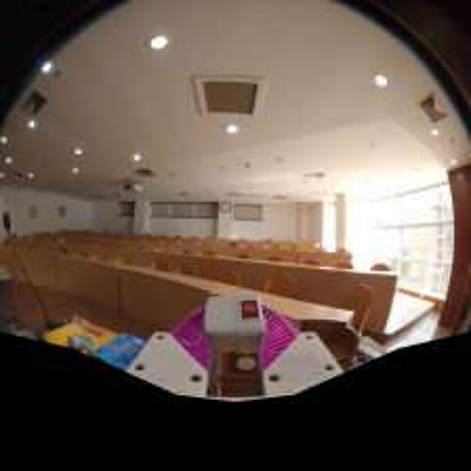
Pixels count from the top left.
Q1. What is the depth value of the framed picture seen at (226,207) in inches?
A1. Close to 274.1 inches.

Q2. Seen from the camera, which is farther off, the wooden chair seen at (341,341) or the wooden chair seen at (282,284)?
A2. I think the wooden chair seen at (282,284).

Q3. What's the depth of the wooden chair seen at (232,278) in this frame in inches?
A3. 93.7 inches or so.

